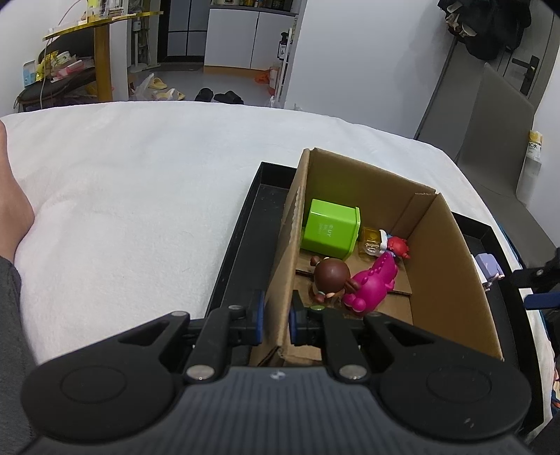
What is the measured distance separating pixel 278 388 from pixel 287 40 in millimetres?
1803

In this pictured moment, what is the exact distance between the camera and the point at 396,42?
1.061 meters

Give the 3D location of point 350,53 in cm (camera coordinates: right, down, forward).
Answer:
(40.8, -100.4, 115.2)

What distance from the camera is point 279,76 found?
1.546 meters

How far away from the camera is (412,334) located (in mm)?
73

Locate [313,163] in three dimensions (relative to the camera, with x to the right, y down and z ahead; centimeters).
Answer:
(3.5, -6.8, 24.3)

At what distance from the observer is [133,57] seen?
2.089 metres

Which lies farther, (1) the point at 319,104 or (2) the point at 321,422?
(1) the point at 319,104

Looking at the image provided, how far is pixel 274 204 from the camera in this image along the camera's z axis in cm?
32.7

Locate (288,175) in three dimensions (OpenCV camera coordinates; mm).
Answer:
(15, -79, 344)

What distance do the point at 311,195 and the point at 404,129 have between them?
160.1 cm

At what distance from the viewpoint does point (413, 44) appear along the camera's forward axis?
1.049m

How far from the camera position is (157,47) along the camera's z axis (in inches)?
87.75

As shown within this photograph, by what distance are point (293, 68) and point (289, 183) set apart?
1.234 metres

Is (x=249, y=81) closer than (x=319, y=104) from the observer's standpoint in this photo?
No

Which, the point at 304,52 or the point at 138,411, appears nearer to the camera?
the point at 138,411

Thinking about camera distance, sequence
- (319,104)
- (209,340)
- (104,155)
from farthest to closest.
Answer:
(319,104) > (104,155) > (209,340)

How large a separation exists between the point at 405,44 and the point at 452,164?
107.4cm

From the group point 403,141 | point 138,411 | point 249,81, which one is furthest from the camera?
point 249,81

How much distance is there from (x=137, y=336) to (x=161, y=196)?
27.2cm

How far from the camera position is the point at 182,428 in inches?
1.52

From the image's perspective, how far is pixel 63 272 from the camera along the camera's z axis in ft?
0.683

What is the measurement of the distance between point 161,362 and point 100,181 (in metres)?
0.359
